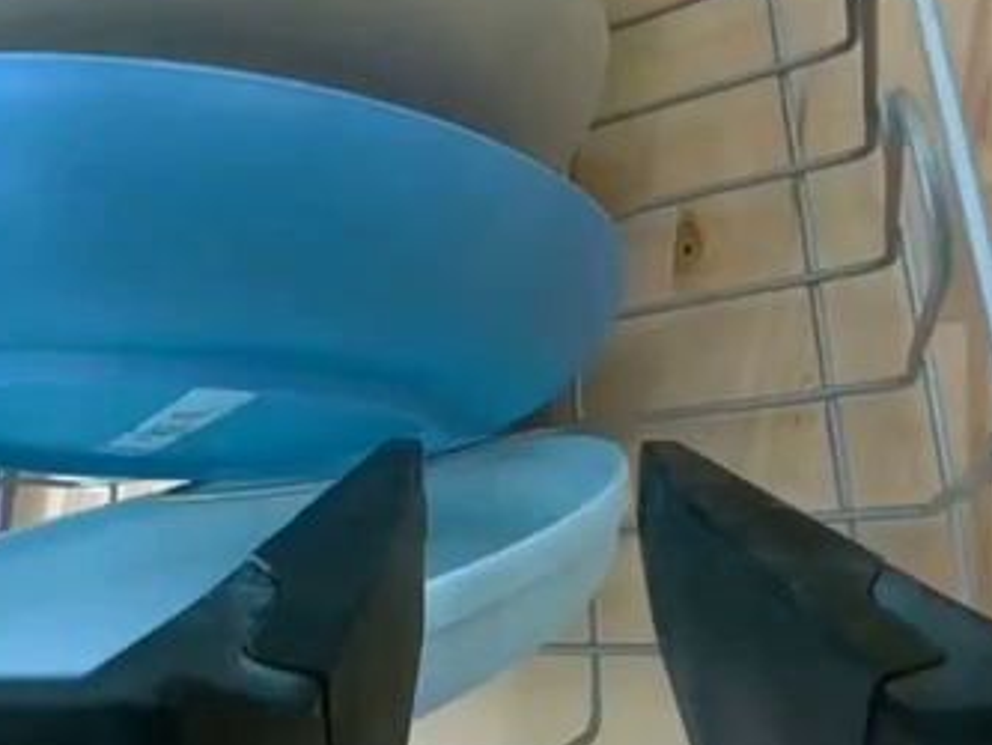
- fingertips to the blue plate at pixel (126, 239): 6.4 cm
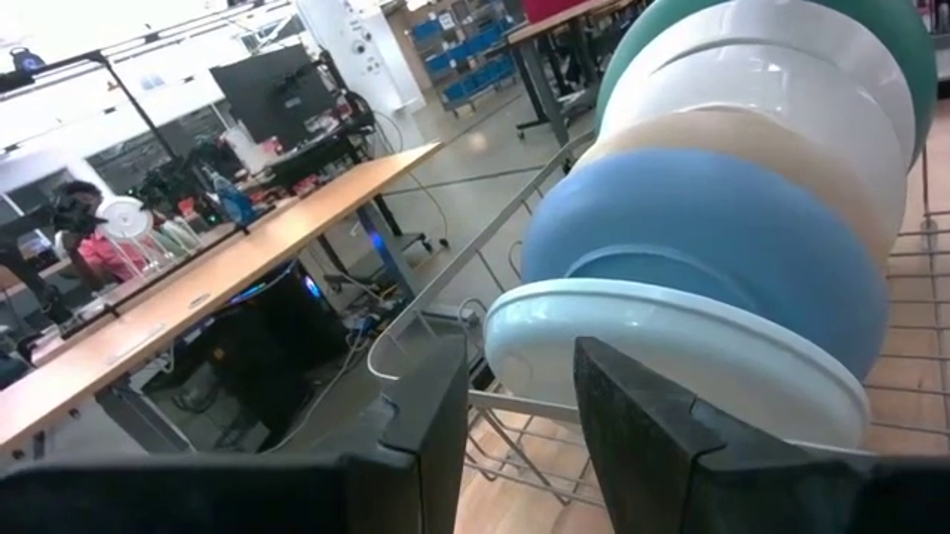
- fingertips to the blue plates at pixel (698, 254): 14.3 cm
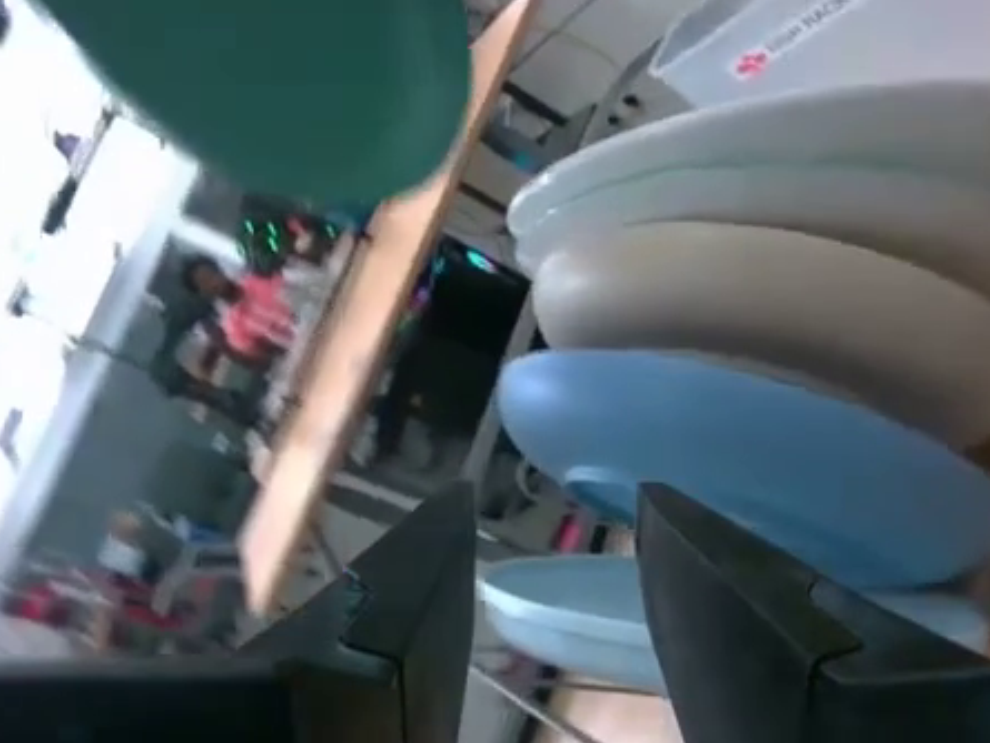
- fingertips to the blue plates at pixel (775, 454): 12.7 cm
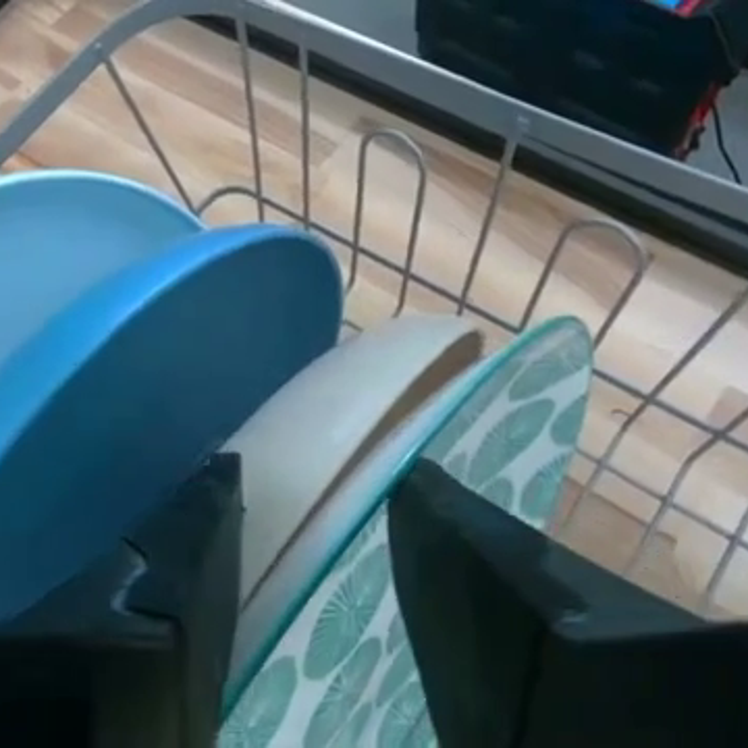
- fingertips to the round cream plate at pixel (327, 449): 1.2 cm
